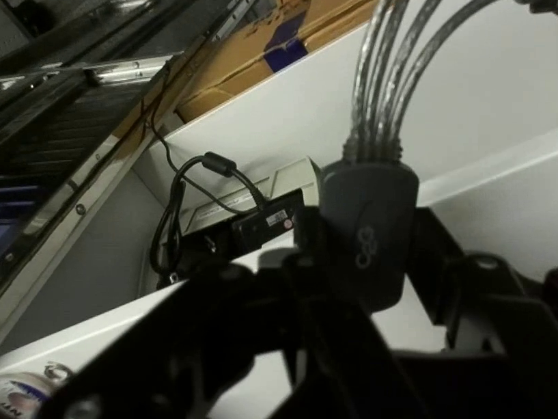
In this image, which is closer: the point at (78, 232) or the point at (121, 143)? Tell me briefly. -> Going with the point at (78, 232).
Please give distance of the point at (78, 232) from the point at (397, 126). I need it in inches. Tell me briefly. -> Best guess: 13.5 inches.
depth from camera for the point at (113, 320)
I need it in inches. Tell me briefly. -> 10.7 inches from the camera.
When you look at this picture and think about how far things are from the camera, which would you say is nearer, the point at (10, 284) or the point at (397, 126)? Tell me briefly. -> I'd say the point at (397, 126).
